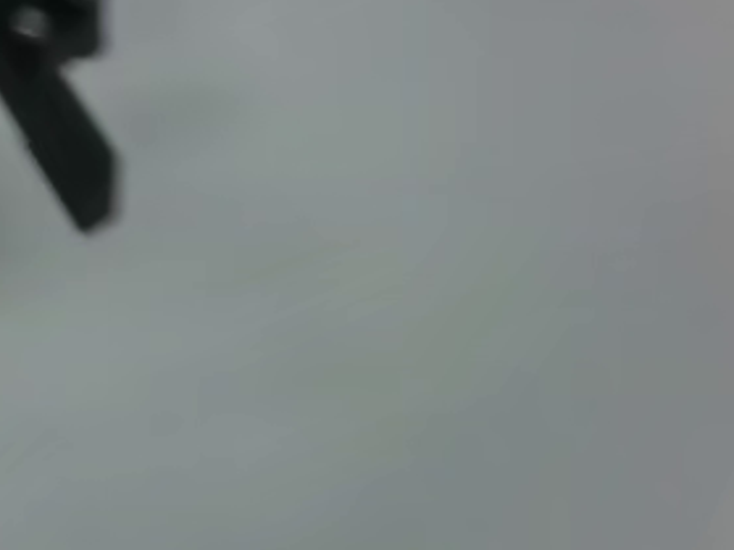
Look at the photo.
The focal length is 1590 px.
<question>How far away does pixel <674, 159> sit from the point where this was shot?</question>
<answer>34.2 cm.</answer>
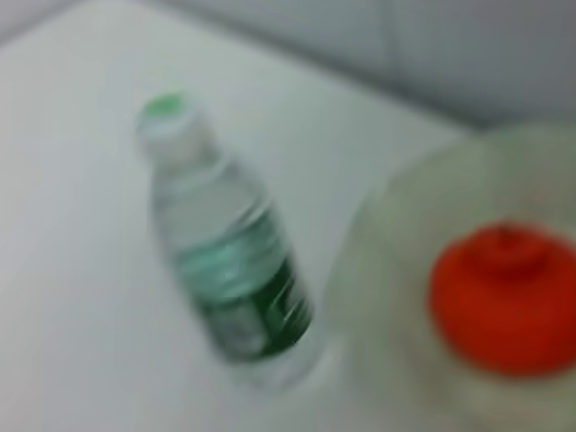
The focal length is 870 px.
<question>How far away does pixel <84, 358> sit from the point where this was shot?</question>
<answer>53.1 cm.</answer>
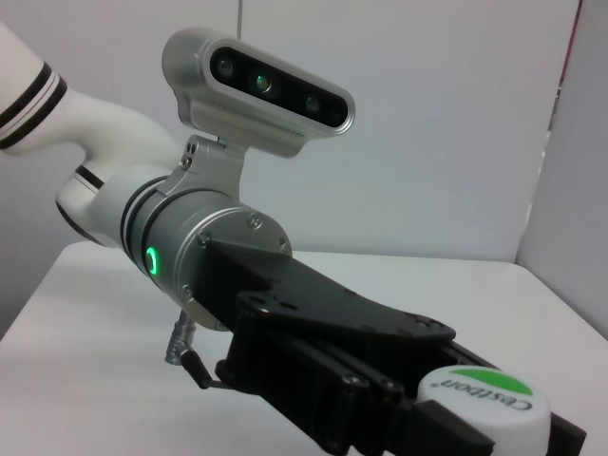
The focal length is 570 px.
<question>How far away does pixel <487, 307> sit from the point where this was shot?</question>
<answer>66.1 cm.</answer>
